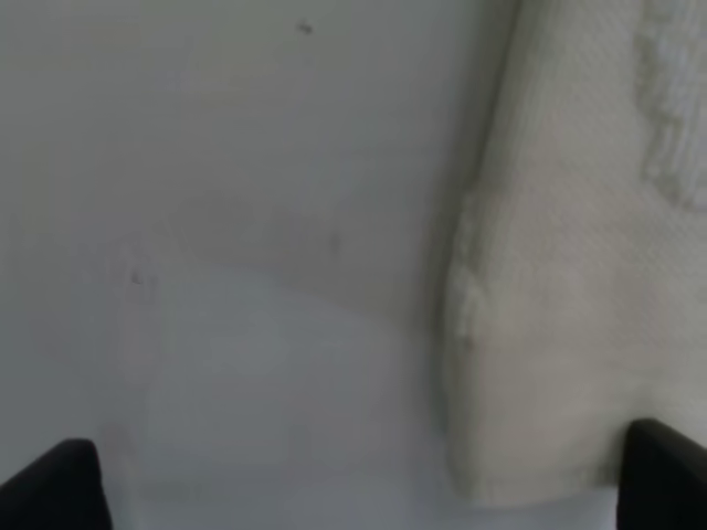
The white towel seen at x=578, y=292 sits 44 mm from the gripper's fingertips.
